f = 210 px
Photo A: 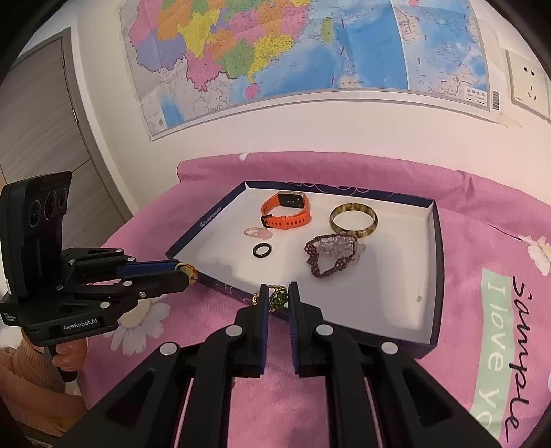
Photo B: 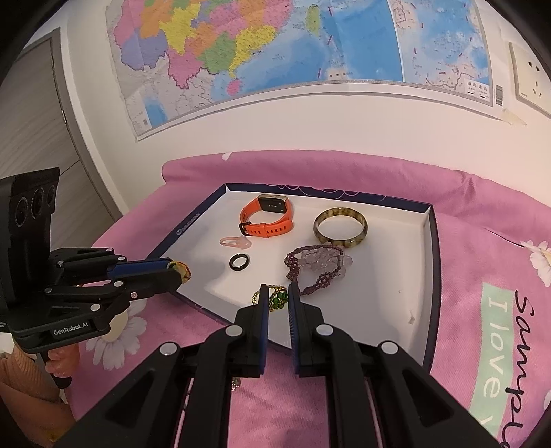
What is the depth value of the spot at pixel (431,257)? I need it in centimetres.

roughly 15.9 centimetres

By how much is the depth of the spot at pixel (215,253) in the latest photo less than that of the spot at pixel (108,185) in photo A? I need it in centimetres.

78.6 centimetres

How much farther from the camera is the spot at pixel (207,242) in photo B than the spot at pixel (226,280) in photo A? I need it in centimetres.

3.9 centimetres

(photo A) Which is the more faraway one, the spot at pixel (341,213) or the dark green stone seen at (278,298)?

the spot at pixel (341,213)

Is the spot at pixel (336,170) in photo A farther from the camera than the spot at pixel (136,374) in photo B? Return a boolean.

true

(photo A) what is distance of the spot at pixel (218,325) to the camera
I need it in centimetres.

roughly 19.1 centimetres

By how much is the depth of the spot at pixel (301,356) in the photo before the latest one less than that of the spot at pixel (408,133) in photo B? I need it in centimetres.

15.4 centimetres

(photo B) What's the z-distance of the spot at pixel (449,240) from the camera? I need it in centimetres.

roughly 18.0 centimetres

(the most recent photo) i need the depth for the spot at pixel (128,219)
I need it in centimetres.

roughly 40.8 centimetres

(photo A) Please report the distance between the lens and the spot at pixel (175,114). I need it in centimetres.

roughly 47.8 centimetres

